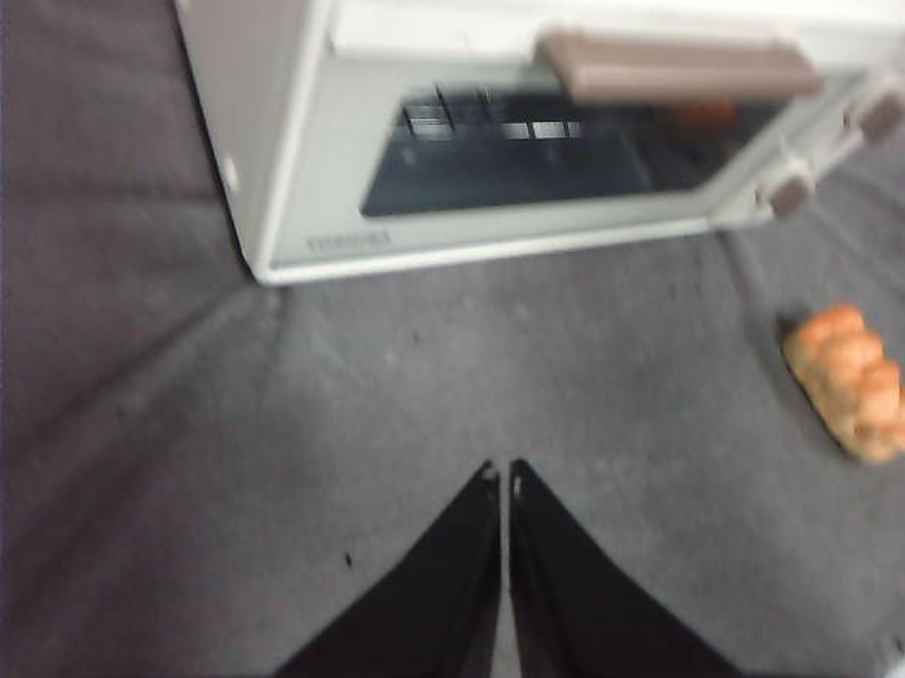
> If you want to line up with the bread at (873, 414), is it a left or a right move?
The bread at (873, 414)? right.
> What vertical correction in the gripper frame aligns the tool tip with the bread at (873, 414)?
You'd move 14.0 centimeters down.
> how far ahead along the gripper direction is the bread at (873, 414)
About 28.2 centimeters, forward only.
